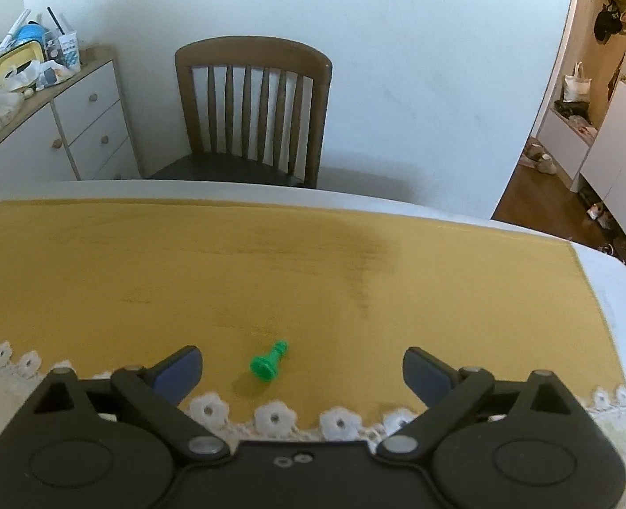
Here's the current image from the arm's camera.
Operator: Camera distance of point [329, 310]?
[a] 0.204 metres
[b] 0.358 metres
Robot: [a] 0.204 metres
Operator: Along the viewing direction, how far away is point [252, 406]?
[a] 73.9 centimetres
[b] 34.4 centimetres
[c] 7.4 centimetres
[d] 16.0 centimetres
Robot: [d] 16.0 centimetres
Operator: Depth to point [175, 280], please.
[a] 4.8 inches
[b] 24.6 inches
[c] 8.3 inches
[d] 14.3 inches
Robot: [c] 8.3 inches
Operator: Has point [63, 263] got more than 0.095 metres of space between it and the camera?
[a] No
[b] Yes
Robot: [b] Yes
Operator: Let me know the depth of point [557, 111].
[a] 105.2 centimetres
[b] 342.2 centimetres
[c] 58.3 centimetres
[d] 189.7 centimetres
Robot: [d] 189.7 centimetres
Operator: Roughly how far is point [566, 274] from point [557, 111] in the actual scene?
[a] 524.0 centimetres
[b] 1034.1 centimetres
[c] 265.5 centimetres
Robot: [c] 265.5 centimetres
